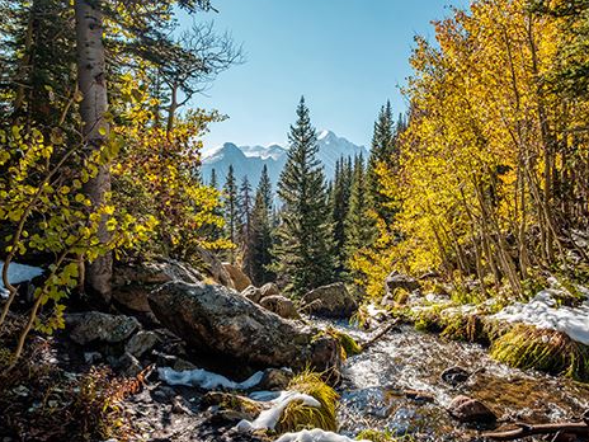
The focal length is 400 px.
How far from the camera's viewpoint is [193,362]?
18.3 ft

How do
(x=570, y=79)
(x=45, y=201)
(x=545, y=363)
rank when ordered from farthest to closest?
(x=545, y=363) → (x=570, y=79) → (x=45, y=201)

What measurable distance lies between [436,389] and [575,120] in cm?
603

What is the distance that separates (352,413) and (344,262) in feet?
85.0

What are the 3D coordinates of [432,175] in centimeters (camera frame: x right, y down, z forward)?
(375, -122, 1050)

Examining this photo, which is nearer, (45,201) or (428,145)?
(45,201)

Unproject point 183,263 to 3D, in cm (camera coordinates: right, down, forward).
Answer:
(-235, 92, 869)

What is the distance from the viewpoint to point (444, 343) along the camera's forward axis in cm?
907

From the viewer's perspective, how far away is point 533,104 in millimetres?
7930

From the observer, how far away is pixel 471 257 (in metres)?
15.7

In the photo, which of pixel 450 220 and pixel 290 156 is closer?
pixel 450 220

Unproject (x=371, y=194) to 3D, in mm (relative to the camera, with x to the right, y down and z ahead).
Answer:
(5886, -1967, 29770)

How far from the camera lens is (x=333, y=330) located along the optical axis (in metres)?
8.66

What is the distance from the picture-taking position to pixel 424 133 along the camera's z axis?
10.2 meters

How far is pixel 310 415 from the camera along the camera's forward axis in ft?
13.4

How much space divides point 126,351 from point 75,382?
133cm

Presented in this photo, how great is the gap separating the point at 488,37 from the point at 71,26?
26.4 feet

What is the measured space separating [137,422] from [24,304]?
278cm

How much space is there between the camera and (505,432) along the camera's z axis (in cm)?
417

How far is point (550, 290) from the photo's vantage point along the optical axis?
27.1ft

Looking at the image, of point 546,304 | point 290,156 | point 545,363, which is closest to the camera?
point 545,363

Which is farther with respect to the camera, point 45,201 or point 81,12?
point 81,12

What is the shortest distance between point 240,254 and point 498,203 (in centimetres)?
2543
